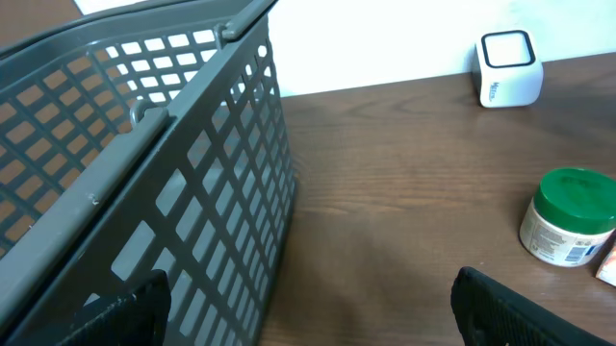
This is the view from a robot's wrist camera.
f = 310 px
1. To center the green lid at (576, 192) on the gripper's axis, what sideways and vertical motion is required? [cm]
Right 24.7 centimetres, then down 7.2 centimetres
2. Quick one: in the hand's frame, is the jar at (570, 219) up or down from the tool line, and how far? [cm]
Down 9.0 centimetres
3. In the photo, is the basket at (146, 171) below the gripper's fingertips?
No
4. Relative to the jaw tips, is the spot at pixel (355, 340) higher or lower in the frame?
Lower
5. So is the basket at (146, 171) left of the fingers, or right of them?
Left
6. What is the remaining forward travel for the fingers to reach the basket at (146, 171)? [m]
0.043 metres
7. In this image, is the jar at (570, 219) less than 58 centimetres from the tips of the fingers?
Yes
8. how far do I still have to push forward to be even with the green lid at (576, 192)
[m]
0.182 metres
